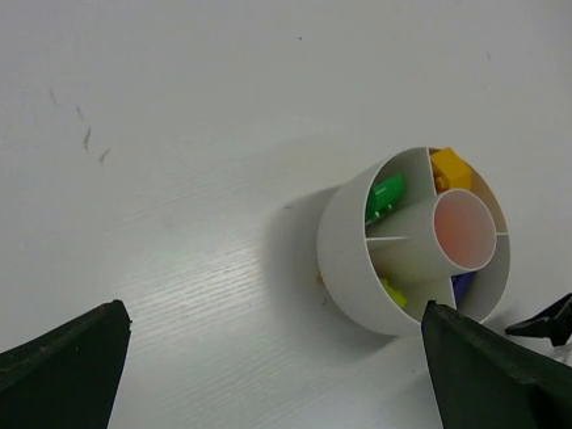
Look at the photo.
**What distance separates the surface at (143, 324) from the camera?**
37.4 centimeters.

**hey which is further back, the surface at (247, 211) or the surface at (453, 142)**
The surface at (453, 142).

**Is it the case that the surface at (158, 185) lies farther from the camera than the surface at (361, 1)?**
No.

